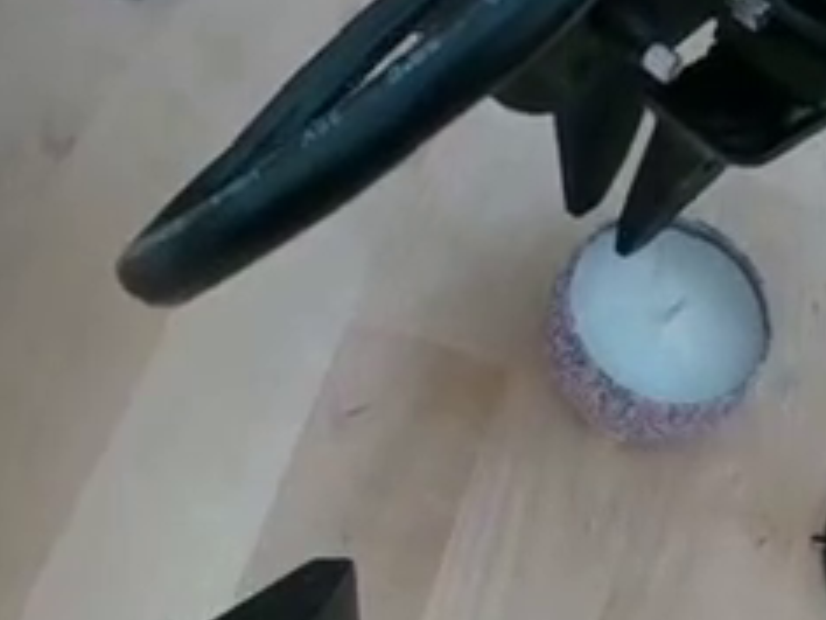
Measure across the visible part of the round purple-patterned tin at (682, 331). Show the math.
Real span ≈ 6.0 cm
Opposite edges: (547, 338), (767, 327)
Apparent span = √((767 - 547)² + (338 - 327)²) = 220 px
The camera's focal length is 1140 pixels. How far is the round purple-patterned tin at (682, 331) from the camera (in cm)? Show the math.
Depth = focal length · real span / apparent span = 1140 · 6.0 / 220 = 31.1 cm
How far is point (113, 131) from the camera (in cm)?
33.1
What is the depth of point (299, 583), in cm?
10.0
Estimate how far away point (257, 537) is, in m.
0.300
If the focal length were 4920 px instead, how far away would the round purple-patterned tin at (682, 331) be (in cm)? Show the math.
Depth = focal length · real span / apparent span = 4920 · 6.0 / 220 = 134.2 cm
